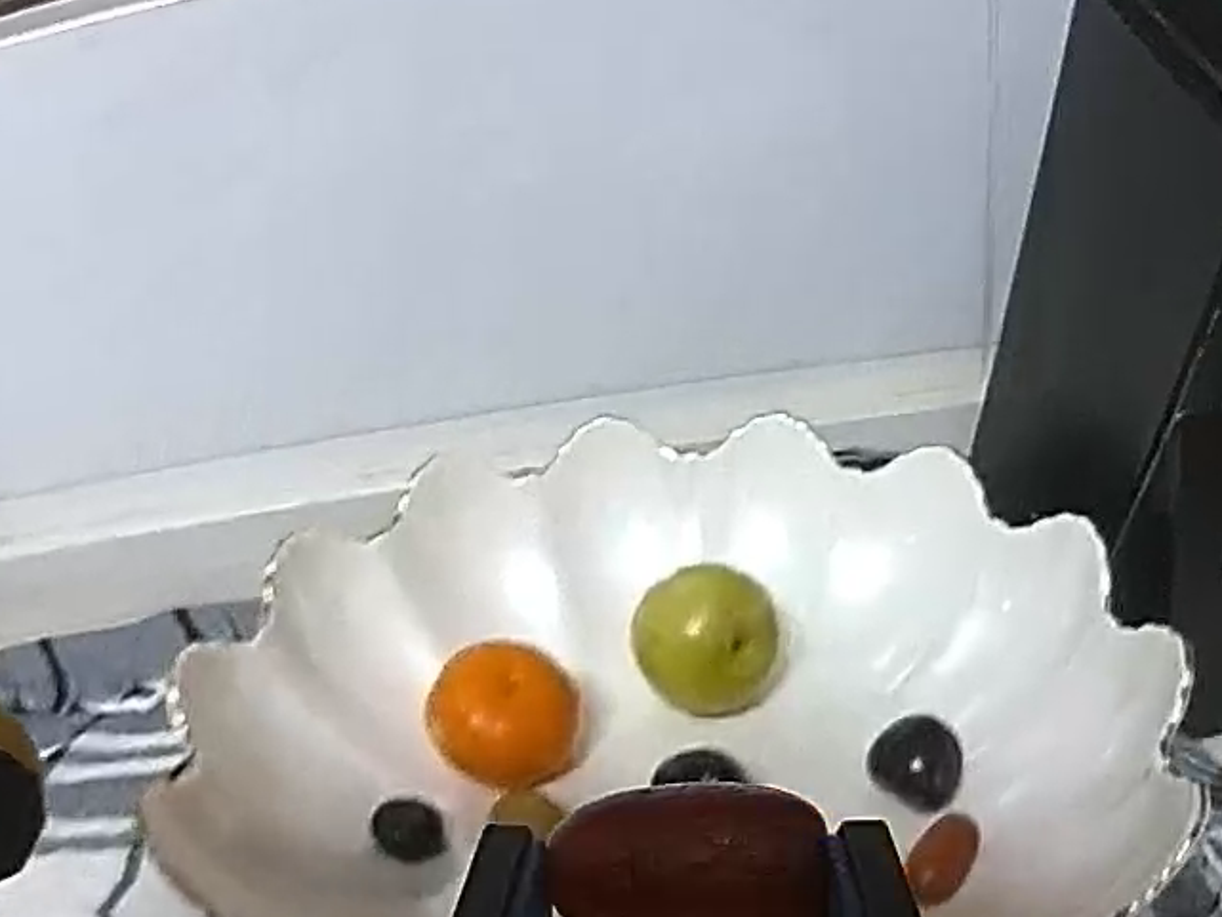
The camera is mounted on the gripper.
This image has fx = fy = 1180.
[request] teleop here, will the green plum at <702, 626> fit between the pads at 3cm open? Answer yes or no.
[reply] No.
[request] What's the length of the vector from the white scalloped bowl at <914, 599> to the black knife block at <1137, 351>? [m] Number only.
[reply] 0.12
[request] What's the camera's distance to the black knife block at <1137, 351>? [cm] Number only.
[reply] 32
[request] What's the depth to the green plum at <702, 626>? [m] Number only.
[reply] 0.37
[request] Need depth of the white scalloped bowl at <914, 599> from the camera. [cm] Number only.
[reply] 39
